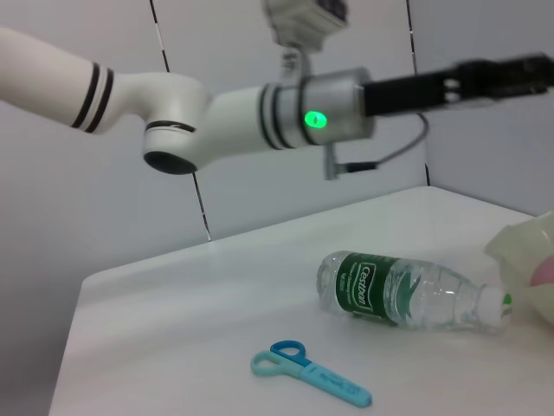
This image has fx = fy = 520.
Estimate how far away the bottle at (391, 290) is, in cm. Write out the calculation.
True span ≈ 18.4 cm
Opposite edges: (316, 281), (510, 306)
Span in pixels = √((510 − 316)² + (306 − 281)²) = 196 px
Depth = focal length × true span ÷ span in pixels = 520 × 18.4 ÷ 196 = 48.8 cm
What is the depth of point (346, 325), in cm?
51.5
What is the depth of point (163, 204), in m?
0.860
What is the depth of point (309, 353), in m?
0.479
